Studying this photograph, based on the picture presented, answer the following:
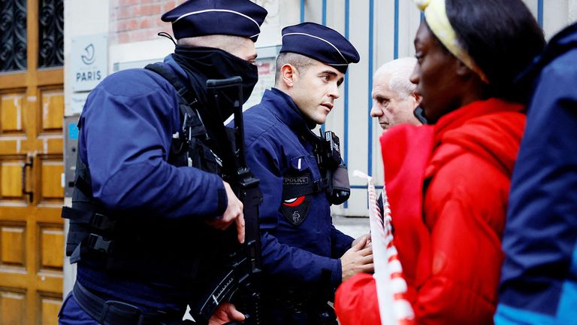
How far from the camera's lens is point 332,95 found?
2490 mm

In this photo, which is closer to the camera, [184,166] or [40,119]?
[184,166]

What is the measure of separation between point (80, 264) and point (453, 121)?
122 cm

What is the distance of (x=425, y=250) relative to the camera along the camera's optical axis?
40.7 inches

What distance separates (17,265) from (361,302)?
14.7 ft

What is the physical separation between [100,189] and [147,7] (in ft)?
10.1

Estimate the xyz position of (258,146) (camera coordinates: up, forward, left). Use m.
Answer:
(0.06, 2.12, 0.11)

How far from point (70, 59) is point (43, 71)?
1.41 feet

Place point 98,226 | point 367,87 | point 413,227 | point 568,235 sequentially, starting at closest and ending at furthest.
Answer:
point 568,235, point 413,227, point 98,226, point 367,87

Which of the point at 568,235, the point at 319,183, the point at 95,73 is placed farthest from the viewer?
the point at 95,73

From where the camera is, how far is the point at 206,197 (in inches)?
63.9

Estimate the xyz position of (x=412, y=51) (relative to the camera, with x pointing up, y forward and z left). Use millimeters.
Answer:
(692, 3609, -776)

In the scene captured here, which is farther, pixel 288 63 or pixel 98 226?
pixel 288 63

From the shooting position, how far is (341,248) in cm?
253

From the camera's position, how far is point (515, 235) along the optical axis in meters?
0.88

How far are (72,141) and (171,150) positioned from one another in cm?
304

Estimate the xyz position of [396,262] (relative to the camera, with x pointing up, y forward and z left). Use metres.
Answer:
(-0.18, 1.06, -0.20)

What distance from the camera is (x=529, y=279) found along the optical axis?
856 mm

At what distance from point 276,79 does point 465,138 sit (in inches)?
63.8

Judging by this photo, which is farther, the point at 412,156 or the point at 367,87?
the point at 367,87

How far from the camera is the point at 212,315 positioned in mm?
1938

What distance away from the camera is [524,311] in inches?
33.8

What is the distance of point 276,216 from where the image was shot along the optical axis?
6.88 ft
